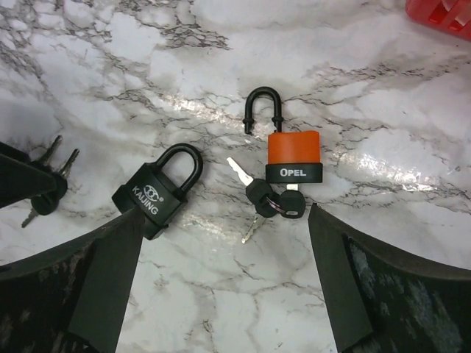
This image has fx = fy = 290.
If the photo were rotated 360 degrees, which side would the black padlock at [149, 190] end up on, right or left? left
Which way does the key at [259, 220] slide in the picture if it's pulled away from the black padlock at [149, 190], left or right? right
